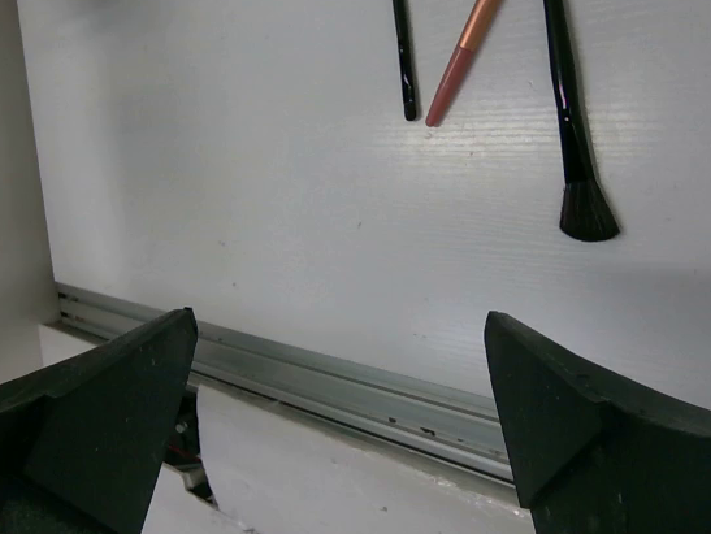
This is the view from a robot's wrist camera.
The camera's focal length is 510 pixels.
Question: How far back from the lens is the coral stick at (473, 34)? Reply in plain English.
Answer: 29.0 cm, roughly.

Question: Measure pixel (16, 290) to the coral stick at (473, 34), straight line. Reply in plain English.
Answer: I get 73.7 cm.

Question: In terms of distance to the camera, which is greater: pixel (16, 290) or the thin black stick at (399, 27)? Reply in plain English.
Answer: It's pixel (16, 290).

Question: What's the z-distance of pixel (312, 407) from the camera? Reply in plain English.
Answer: About 45.2 cm from the camera.

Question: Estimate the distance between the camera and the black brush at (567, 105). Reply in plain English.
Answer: The depth is 26.5 cm.

